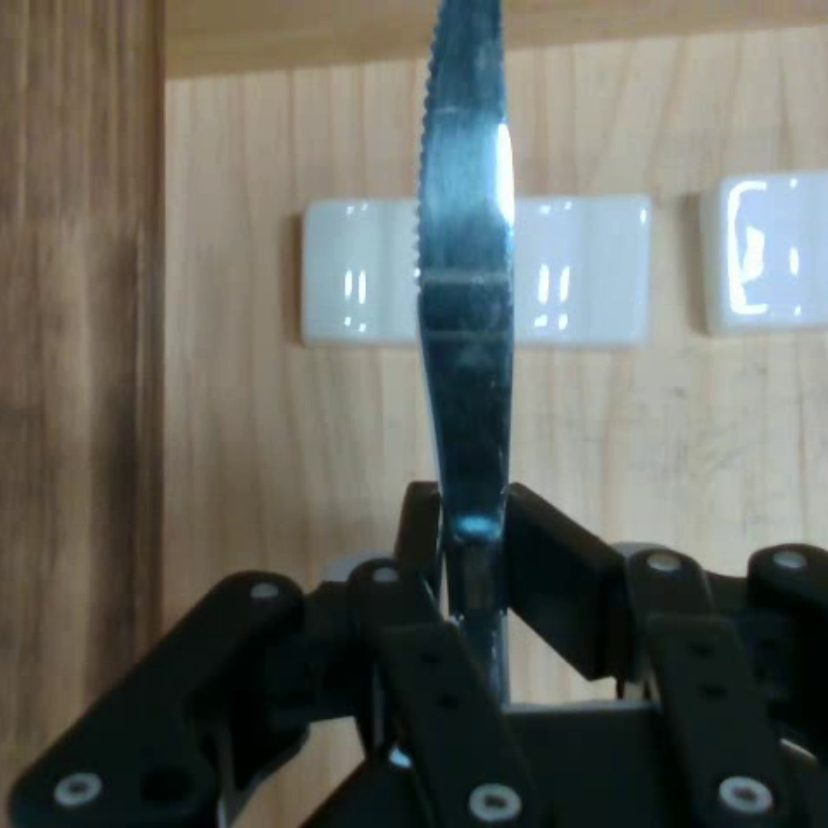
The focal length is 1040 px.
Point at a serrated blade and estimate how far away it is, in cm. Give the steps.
Position in the image: (466, 259)
Edge pixels: (423, 351), (513, 351)
Size in pixels = 513 - 423 = 90 px
Physical size: about 1.3 cm
Distance = focal length * physical size / size in pixels = 1040 * 1.3 / 90 = 15.0 cm
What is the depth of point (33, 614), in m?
0.23
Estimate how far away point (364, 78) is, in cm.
34.0
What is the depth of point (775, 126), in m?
0.32
